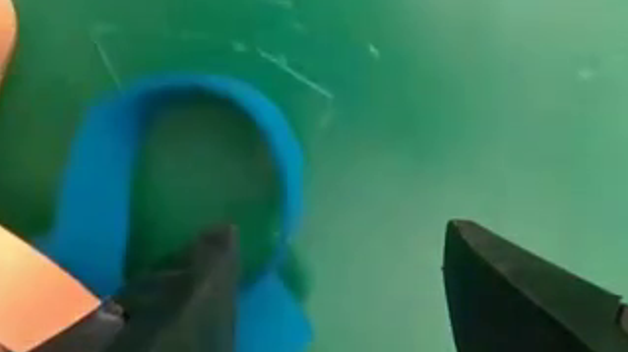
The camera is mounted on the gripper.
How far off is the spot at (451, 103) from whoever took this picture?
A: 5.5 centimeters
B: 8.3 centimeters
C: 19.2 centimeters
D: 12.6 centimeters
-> D
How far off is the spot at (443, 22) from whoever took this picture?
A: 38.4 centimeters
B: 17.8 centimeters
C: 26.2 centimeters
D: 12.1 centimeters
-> D
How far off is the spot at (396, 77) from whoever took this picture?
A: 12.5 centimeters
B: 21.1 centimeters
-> A
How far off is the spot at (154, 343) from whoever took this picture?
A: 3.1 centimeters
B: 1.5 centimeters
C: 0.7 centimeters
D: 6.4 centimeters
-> D
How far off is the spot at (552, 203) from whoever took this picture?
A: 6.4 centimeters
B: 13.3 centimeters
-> B
